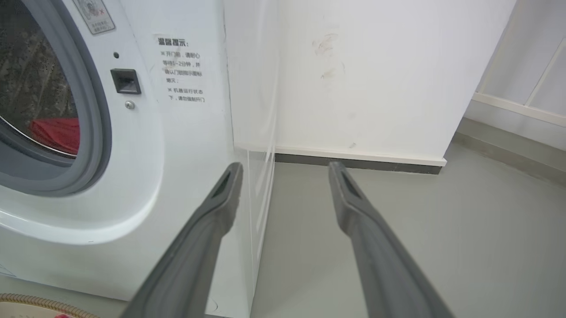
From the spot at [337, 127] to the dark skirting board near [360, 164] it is 19.1 cm.
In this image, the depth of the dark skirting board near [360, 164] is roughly 88.7 cm.
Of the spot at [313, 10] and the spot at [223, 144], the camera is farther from the spot at [313, 10].
